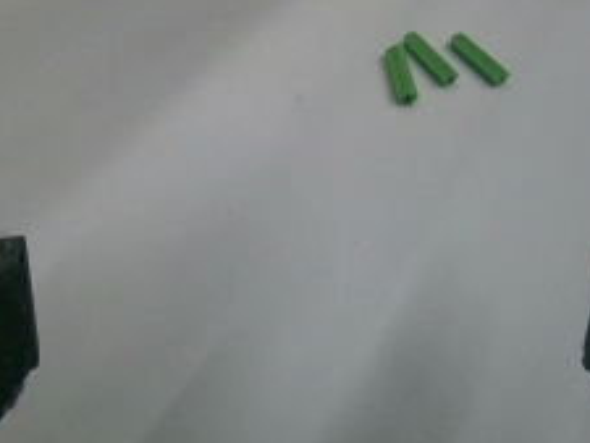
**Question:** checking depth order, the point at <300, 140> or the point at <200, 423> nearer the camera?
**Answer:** The point at <200, 423>

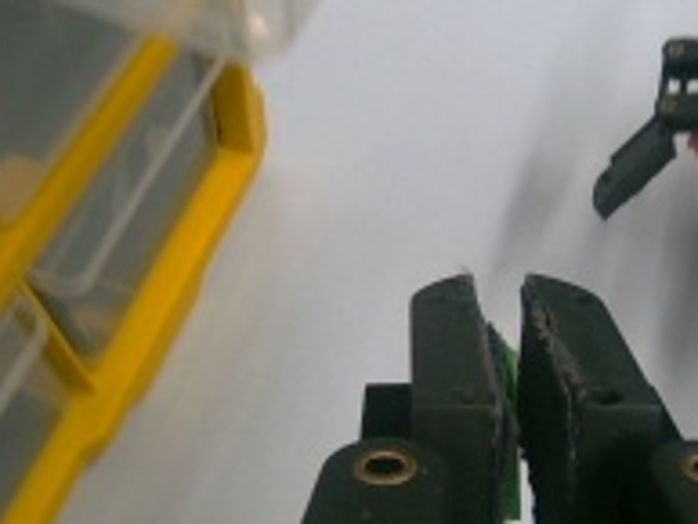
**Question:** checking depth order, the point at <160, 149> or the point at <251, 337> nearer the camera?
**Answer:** The point at <160, 149>

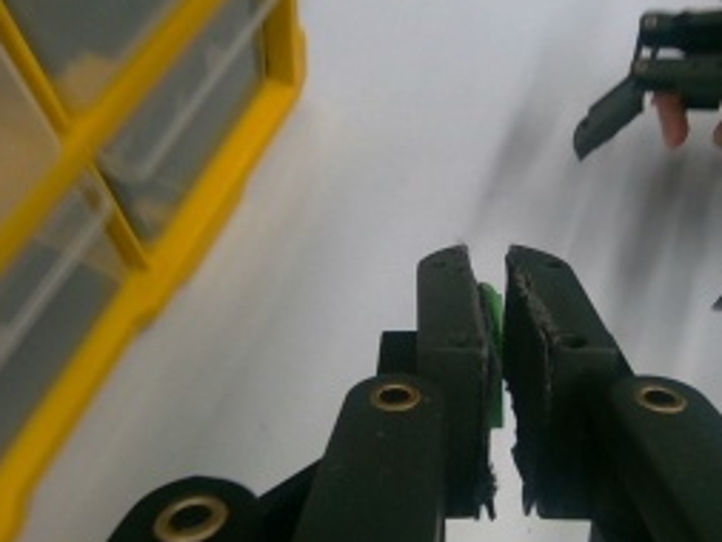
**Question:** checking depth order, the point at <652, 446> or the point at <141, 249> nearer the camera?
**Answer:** The point at <652, 446>

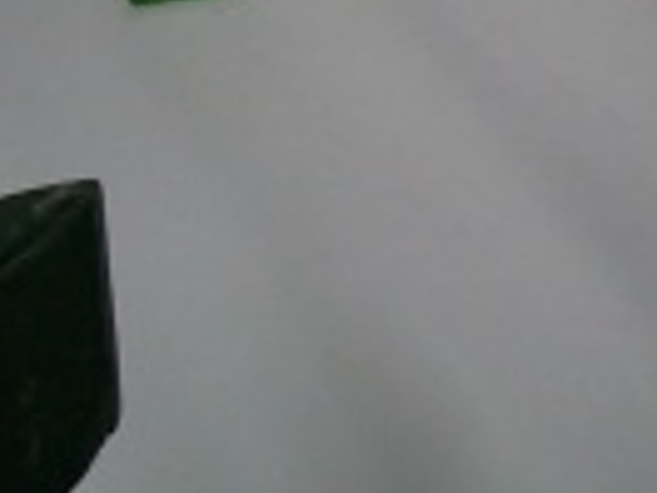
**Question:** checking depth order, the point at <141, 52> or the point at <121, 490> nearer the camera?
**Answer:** The point at <121, 490>

